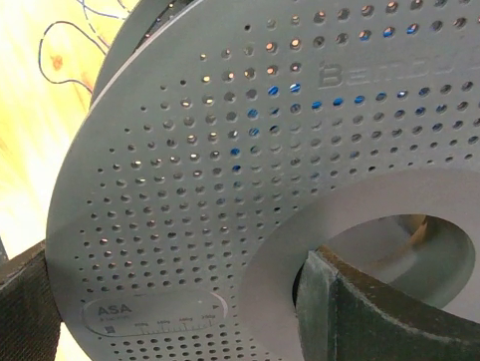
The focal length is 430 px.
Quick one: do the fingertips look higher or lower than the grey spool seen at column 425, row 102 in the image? In the image, the fingertips appear lower than the grey spool seen at column 425, row 102.
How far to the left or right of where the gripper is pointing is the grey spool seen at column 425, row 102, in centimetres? Around 5.3 cm right.
